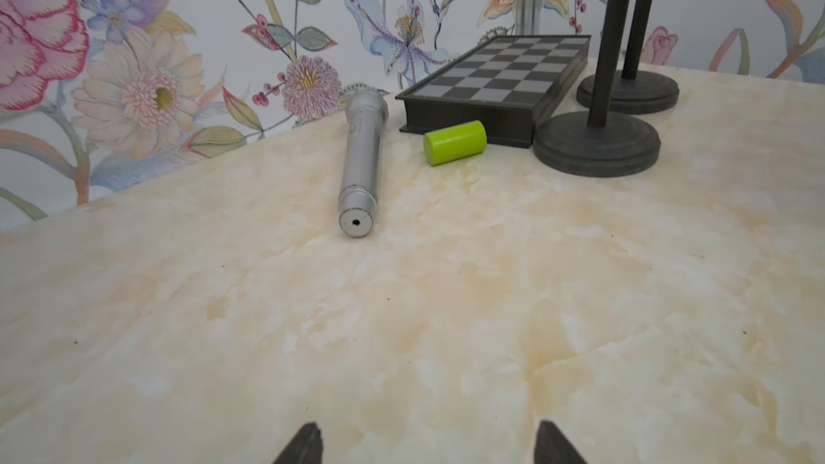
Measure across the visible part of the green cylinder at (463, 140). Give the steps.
Actual size ≈ 6.3 cm
Edges: (424, 150), (486, 135)
Apparent size = sqrt((486 - 424)^2 + (150 - 135)^2) = 64 px
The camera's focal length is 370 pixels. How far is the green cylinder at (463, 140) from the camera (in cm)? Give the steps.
Distance = focal length * actual size / apparent size = 370 * 6.3 / 64 = 36.4 cm
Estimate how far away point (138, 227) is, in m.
0.329
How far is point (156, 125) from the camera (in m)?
0.425
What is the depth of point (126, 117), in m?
0.405
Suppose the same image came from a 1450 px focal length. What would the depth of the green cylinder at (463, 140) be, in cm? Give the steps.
Distance = focal length * actual size / apparent size = 1450 * 6.3 / 64 = 142.7 cm
